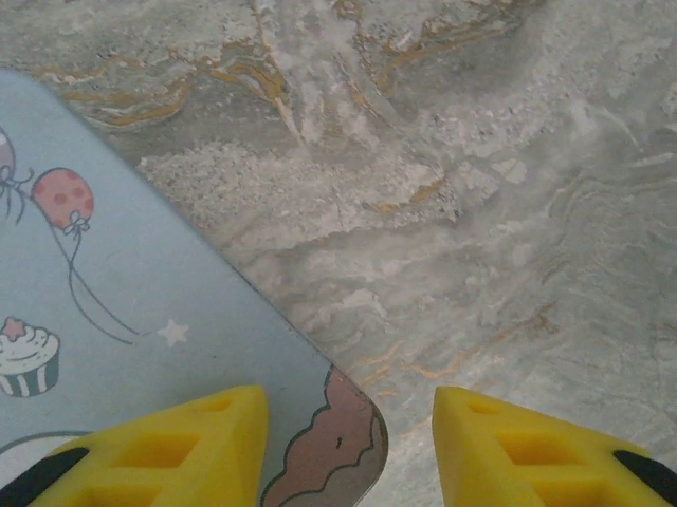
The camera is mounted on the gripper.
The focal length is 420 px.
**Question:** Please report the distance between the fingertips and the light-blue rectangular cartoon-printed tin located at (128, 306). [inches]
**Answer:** The light-blue rectangular cartoon-printed tin located at (128, 306) lies roughly 2.2 inches from the fingertips.

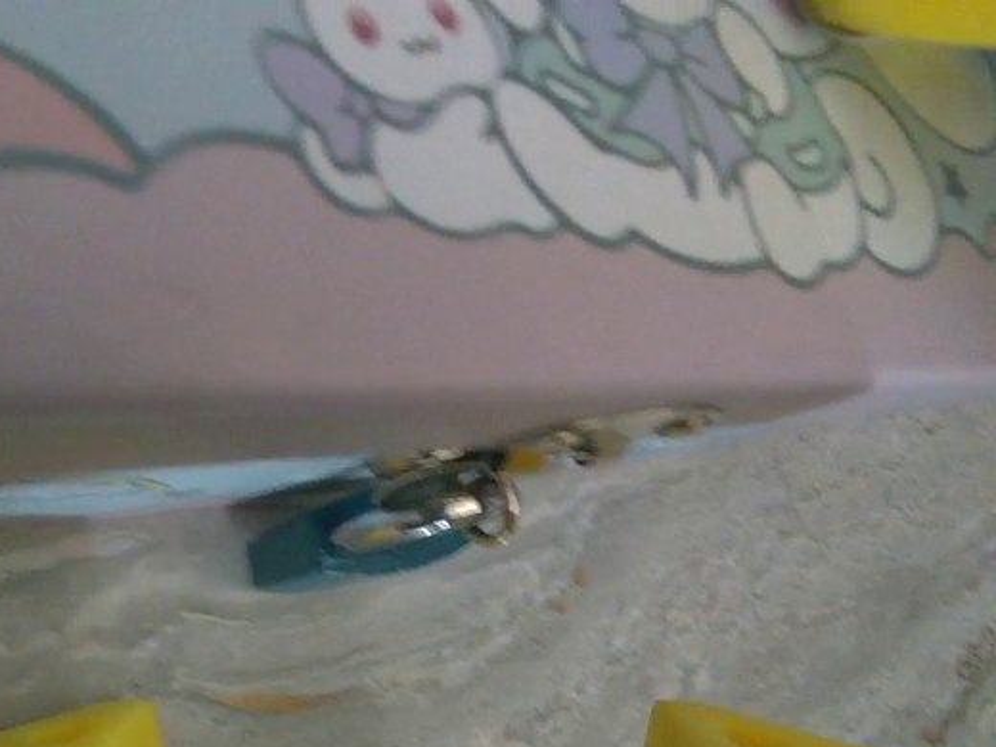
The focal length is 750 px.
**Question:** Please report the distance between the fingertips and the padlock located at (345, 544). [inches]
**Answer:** The padlock located at (345, 544) lies roughly 1.0 inches from the fingertips.

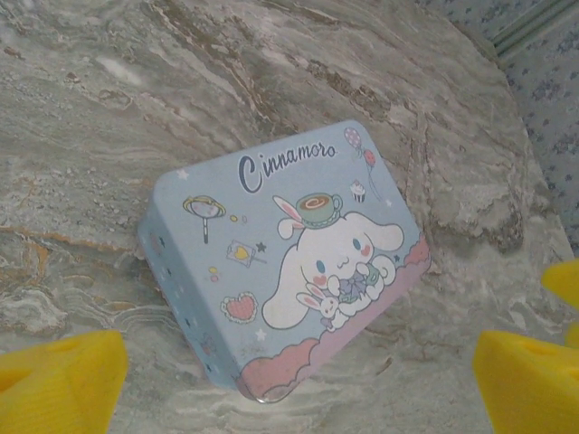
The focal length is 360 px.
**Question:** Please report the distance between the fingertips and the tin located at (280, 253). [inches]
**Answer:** The tin located at (280, 253) lies roughly 4.3 inches from the fingertips.

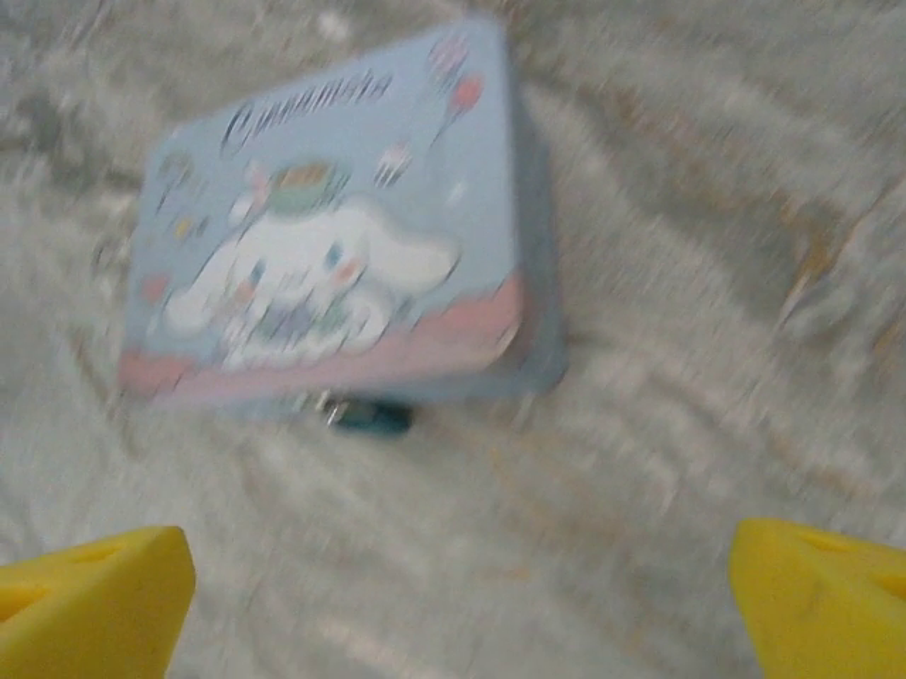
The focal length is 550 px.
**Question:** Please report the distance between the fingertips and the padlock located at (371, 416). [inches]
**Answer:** The padlock located at (371, 416) lies roughly 5.5 inches from the fingertips.

